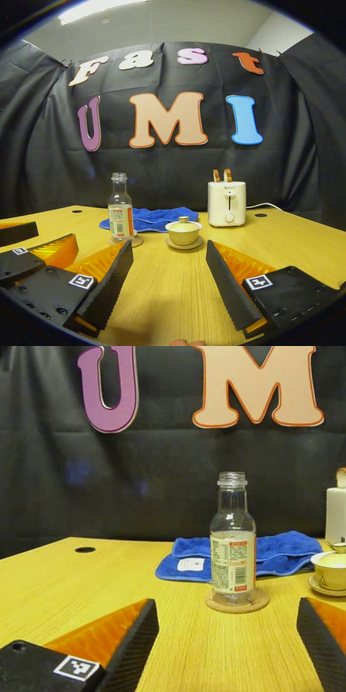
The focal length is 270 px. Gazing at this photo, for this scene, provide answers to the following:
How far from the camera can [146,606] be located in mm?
147

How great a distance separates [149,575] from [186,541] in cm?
16.6

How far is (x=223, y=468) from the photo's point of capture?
64.7 centimetres

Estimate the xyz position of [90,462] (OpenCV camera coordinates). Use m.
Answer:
(-0.240, -0.172, 0.722)

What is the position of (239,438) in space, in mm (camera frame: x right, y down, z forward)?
(159, -224, 615)

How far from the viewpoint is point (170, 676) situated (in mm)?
211

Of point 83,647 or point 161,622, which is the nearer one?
point 83,647

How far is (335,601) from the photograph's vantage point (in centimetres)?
30.3

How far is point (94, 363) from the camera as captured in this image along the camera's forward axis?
0.615 m

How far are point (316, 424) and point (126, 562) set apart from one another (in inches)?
23.53

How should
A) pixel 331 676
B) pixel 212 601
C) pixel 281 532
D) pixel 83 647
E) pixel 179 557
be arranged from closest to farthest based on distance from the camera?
pixel 331 676 → pixel 83 647 → pixel 212 601 → pixel 179 557 → pixel 281 532

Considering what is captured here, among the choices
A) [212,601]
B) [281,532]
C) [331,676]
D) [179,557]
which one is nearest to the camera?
[331,676]

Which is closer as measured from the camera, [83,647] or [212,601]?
[83,647]

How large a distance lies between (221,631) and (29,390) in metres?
0.893

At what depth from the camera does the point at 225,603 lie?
1.139 feet

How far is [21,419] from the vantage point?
70.0 centimetres

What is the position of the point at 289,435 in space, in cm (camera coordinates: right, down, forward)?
(28.6, -23.5, 58.9)

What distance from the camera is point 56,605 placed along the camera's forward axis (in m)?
0.367

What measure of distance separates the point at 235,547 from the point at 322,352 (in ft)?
2.178

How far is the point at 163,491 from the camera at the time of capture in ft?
2.304

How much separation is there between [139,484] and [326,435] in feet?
1.703

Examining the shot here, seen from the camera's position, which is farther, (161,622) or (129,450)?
(129,450)

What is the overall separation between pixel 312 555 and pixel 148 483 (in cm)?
45.2
